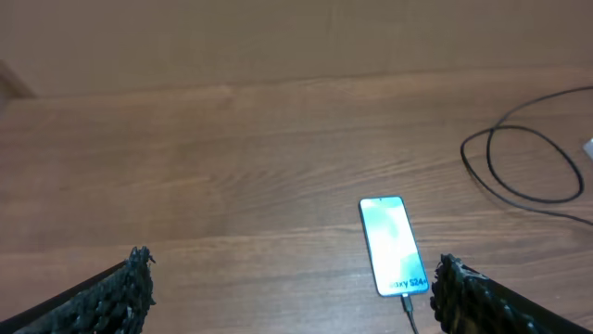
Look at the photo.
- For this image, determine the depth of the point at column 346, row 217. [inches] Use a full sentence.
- The point at column 346, row 217 lies at roughly 20.0in from the camera.
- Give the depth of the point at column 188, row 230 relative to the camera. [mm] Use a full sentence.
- The camera sees the point at column 188, row 230 at a depth of 496mm.
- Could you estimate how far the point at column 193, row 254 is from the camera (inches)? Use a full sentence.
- The point at column 193, row 254 appears at a camera distance of 18.6in.
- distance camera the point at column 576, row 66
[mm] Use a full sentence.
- The point at column 576, row 66 appears at a camera distance of 732mm.
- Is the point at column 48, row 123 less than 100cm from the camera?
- yes
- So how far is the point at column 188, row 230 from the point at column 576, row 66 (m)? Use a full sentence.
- In the real scene, the point at column 188, row 230 and the point at column 576, row 66 are separated by 0.963m, point to point.
